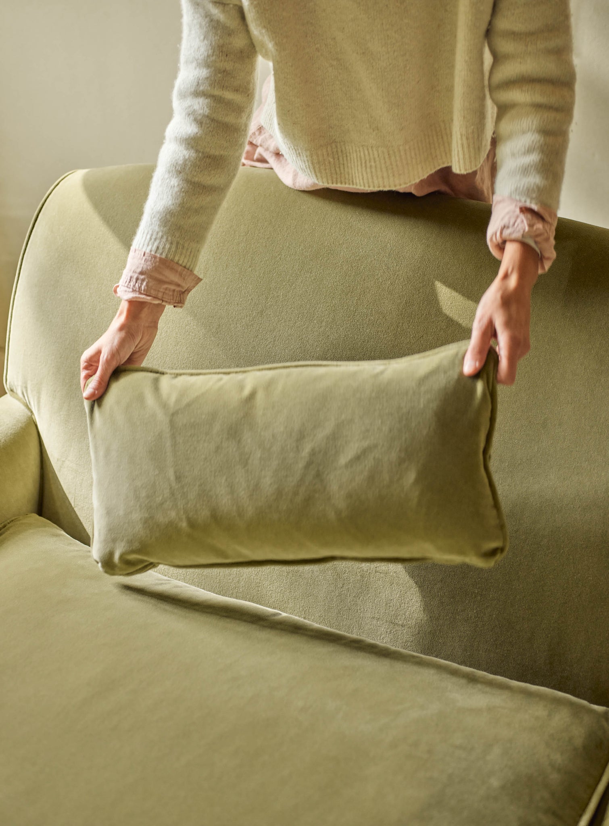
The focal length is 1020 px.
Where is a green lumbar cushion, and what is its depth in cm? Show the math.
Pixel: (296, 462)
Endpoints: (94, 472), (487, 456)
Apparent size = sqrt((487 - 94)^2 + (472 - 456)^2) = 393 px
True size: about 47.0 cm
Depth = focal length * true size / apparent size = 1020 * 47.0 / 393 = 122.0 cm
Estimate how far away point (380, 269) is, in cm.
141.9
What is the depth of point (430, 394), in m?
1.15
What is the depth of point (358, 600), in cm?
140.4
